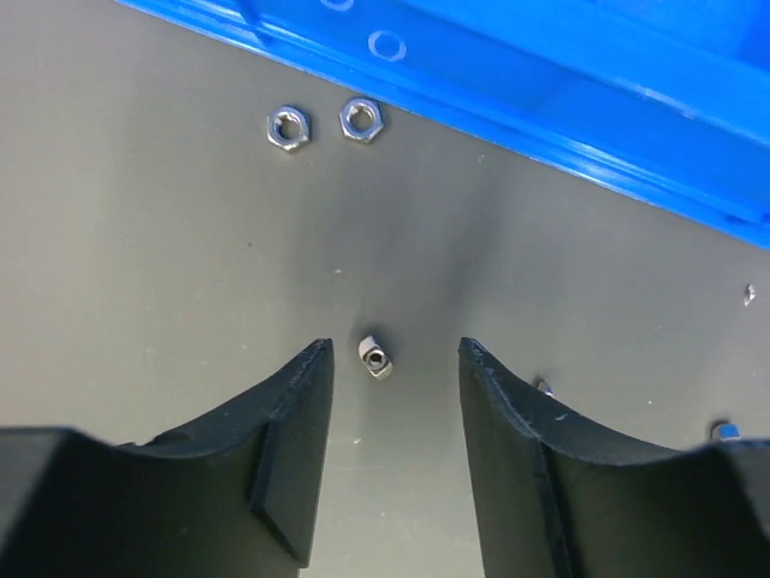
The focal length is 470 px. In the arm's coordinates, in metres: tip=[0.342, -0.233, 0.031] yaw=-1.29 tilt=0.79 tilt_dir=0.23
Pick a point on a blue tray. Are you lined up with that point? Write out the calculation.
Blue tray: pixel (667, 90)
Where the gripper would land if lowered vertically: (392, 340)
Gap right in the picture ≈ 0.043 m
Gap up in the picture ≈ 0.058 m
Picture right, in the arm's axes = (cos(yaw), sin(yaw)) = (cos(-1.29), sin(-1.29)) = (0.277, -0.961)
Picture up, in the arm's axes = (-sin(yaw), cos(yaw)) = (0.961, 0.277)
Move = gap right × picture right + gap up × picture up = 0.043 × (0.277, -0.961) + 0.058 × (0.961, 0.277) = (0.068, -0.025) m
Goal = tip + move = (0.342, -0.233) + (0.068, -0.025) = (0.410, -0.258) m
Length of the move = √(0.068² + (-0.025)²) = 0.072 m
Lined up (within 0.02 m)? 0.072 ≥ 0.02, so no
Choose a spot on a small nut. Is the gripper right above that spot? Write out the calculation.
Small nut: pixel (373, 355)
Where the gripper would land if lowered vertically: (392, 340)
Gap right in the picture ≈ -0.007 m
Gap up in the picture ≈ -0.005 m
Picture right, in the arm's axes = (cos(yaw), sin(yaw)) = (cos(-1.29), sin(-1.29)) = (0.277, -0.961)
Picture up, in the arm's axes = (-sin(yaw), cos(yaw)) = (0.961, 0.277)
Move = gap right × picture right + gap up × picture up = -0.007 × (0.277, -0.961) + (-0.005) × (0.961, 0.277) = (-0.007, 0.005) m
Goal = tip + move = (0.342, -0.233) + (-0.007, 0.005) = (0.335, -0.228) m
Length of the move = √((-0.007)² + 0.005²) = 0.009 m
Lined up (within 0.02 m)? 0.009 < 0.02, so yes
